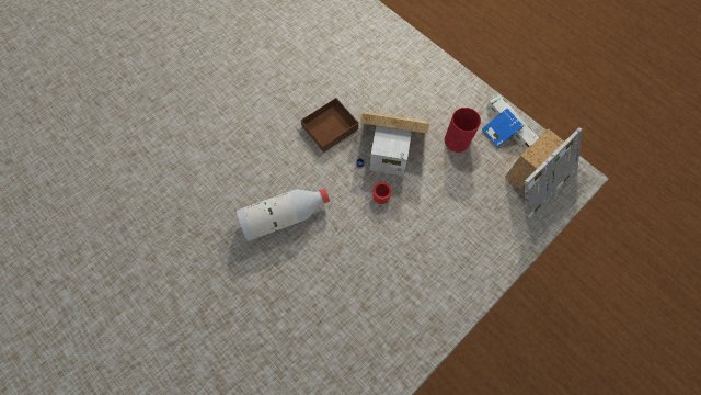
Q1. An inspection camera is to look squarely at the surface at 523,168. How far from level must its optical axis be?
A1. 0°

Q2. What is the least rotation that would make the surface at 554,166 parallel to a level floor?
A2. 64°

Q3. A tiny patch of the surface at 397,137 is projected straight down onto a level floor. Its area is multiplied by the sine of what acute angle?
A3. 90°

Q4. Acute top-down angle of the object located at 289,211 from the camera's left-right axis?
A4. 22°

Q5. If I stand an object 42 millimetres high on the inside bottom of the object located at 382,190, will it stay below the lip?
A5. No

